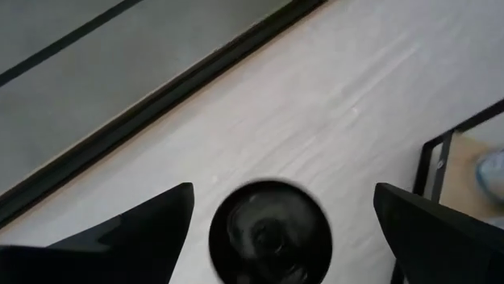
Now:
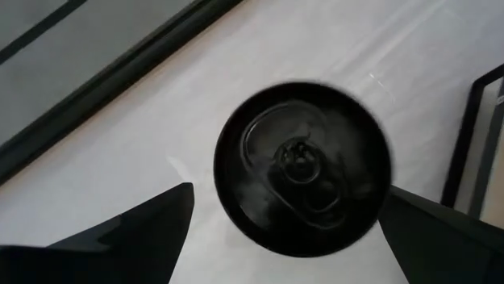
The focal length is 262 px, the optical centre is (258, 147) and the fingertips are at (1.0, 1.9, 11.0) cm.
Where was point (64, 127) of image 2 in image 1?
[66, 175]
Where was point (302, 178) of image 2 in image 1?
[270, 249]
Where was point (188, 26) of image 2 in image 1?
[189, 85]
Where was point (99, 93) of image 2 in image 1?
[101, 145]
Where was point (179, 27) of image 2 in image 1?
[181, 86]
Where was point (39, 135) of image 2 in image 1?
[43, 182]
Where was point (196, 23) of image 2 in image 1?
[197, 82]
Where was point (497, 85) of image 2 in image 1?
[440, 149]
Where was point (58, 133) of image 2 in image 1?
[59, 181]
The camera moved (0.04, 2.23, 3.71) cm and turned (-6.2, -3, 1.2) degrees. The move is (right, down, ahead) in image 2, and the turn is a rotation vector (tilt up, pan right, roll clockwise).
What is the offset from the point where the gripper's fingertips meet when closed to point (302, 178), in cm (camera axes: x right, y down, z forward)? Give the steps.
Same point in image 1: (270, 249)
Lens distortion: small
Corrected for the turn = (270, 249) rotated by (6.2, 3, -1.2) degrees = (285, 217)
Disparity in y = 217 - 178 = 39 px
Pixels from centre = 217 - 147 = 70 px
Depth = (focal length × move down - pixels from centre × move ahead) / disparity = (262 × 2.23 - 70 × 3.71) / 39 = (584.26 - 259.7) / 39 = 324.56 / 39 = 8.3 cm
Right of the camera = (x - centre x) × depth / focal length = (302 - 258) × 8.3 / 262 = 1.4 cm
Down from the camera = (y - centre y) × depth / focal length = (178 - 147) × 8.3 / 262 = 1.0 cm
Offset = (right, down, depth) - fingertips = (1.4, 1.0, 8.3) - (1.0, 1.9, 11.0) = (0.4, -0.9, -2.7) cm
If I closed now, would that point be between the fingertips? maybe
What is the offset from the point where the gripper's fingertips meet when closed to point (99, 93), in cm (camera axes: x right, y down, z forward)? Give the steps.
Same point in image 1: (101, 145)
Lens distortion: small
Corrected for the turn = (101, 145) rotated by (6.2, 3, -1.2) degrees = (118, 120)
Disparity in y = 120 - 93 = 27 px
Pixels from centre = 120 - 147 = -27 px
Depth = (focal length × move down - pixels from centre × move ahead) / disparity = (262 × 2.23 - (-27) × 3.71) / 27 = (584.26 - (-100.17)) / 27 = 684.43 / 27 = 25.3 cm
Right of the camera ≈ -15.5 cm
Down from the camera ≈ -5.3 cm
Offset = (right, down, depth) - fingertips = (-15.5, -5.3, 25.3) - (1.0, 1.9, 11.0) = (-16.5, -7.2, 14.3) cm
If I closed now, would that point be between the fingertips? no
